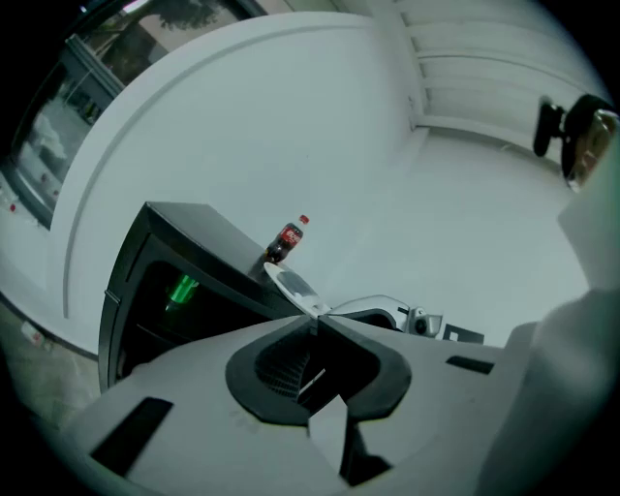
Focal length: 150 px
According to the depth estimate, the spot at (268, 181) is 47.4cm from the camera.
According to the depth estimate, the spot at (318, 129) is 50.2cm from the camera.
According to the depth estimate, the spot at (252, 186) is 44.6cm from the camera.
